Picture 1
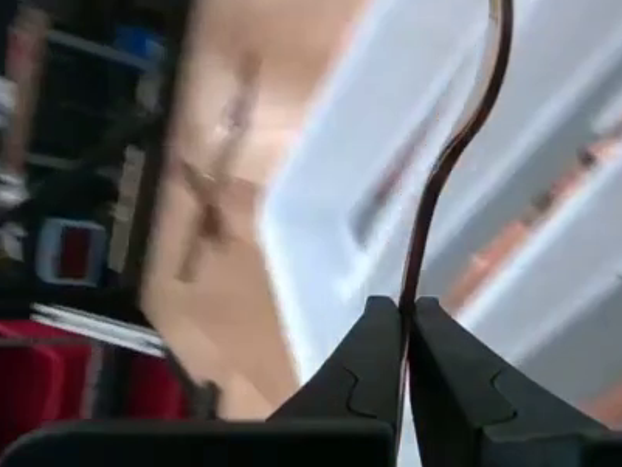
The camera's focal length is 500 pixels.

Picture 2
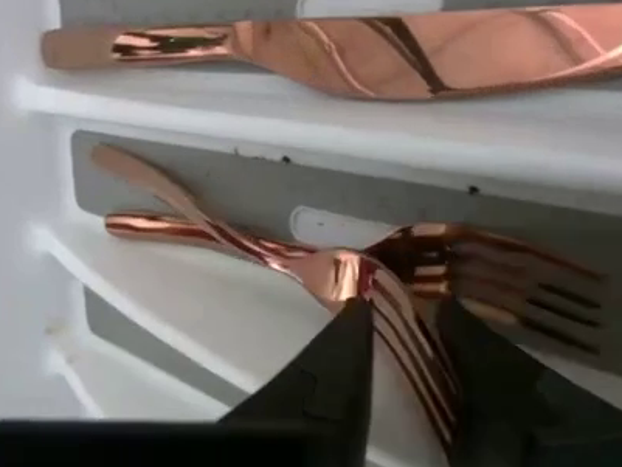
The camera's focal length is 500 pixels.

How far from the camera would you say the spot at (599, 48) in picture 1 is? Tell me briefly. Depth: 0.161 meters.
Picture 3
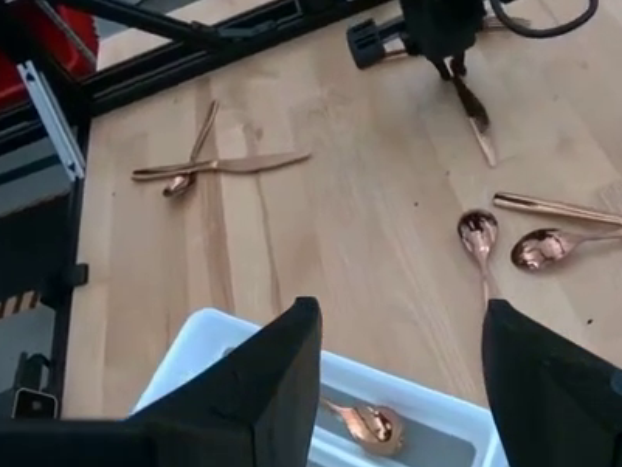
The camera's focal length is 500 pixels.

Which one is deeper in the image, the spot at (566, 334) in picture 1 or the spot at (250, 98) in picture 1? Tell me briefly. The spot at (250, 98) in picture 1 is further.
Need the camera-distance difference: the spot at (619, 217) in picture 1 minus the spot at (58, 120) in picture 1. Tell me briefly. Just about -3.271 meters.
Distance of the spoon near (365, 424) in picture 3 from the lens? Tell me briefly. The spoon near (365, 424) in picture 3 sits about 0.373 meters away.
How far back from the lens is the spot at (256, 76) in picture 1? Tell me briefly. Depth: 0.418 meters.
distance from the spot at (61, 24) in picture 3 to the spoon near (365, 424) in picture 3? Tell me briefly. Estimated: 1.546 meters.
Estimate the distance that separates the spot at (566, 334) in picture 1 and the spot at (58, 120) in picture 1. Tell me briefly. About 3.772 meters, straight-line.
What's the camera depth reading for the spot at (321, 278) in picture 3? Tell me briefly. It's about 0.473 meters away.
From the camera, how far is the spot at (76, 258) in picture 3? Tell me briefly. It's about 0.595 meters away.
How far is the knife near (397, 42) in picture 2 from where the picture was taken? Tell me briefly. 0.117 meters.
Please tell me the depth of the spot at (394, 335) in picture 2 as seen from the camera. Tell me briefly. It's roughly 0.110 meters from the lens.
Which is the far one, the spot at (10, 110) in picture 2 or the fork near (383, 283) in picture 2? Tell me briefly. The spot at (10, 110) in picture 2 is deeper.
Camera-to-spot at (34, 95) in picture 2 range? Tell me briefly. 0.206 meters from the camera.
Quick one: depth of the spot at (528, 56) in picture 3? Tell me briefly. Maybe 0.531 meters.
